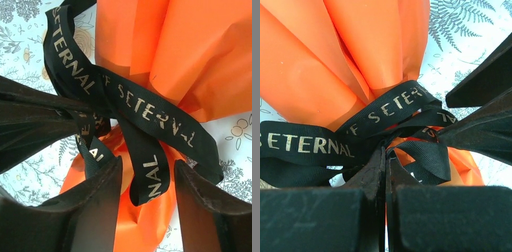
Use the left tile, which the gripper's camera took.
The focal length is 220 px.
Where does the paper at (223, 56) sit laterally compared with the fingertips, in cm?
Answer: right by 4.1
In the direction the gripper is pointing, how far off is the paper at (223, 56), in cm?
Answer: 2.9
